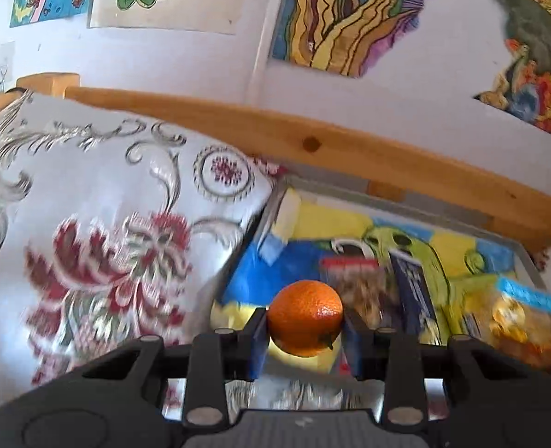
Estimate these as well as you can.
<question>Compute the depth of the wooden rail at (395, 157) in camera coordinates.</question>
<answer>about 39.9 cm</answer>
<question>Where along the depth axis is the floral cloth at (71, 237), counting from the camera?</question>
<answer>about 24.4 cm</answer>
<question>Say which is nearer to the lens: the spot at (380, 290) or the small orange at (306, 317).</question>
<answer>the small orange at (306, 317)</answer>
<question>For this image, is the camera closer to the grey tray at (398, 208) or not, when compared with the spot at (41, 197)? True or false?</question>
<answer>false</answer>
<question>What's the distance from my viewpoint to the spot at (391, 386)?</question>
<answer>about 6.9 cm</answer>
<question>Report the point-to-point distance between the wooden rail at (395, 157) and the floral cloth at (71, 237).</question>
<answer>about 36.3 cm</answer>
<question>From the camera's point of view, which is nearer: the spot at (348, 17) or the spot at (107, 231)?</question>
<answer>the spot at (107, 231)</answer>
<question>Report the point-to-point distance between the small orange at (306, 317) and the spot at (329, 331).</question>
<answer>about 1.1 cm</answer>
